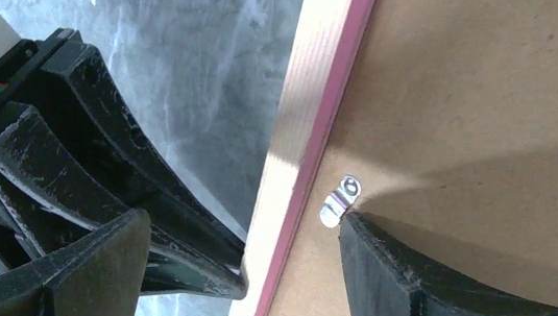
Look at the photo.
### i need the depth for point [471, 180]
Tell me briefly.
The camera's distance to point [471, 180] comes out to 121 mm.

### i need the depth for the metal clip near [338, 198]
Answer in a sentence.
The camera's distance to the metal clip near [338, 198] comes out to 155 mm.

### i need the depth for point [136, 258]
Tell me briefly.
The camera's distance to point [136, 258] comes out to 131 mm.

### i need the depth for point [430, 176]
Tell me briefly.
The camera's distance to point [430, 176] comes out to 129 mm.

